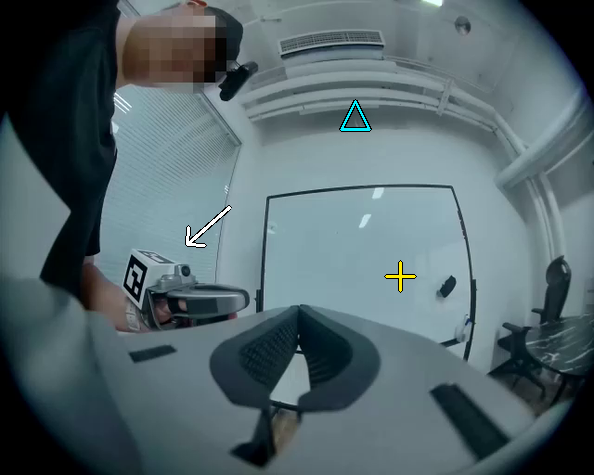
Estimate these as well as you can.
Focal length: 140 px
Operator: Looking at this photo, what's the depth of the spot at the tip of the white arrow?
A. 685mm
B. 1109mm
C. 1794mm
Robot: A.
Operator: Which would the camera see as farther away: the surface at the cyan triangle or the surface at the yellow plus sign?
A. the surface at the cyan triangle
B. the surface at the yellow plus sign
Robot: A.
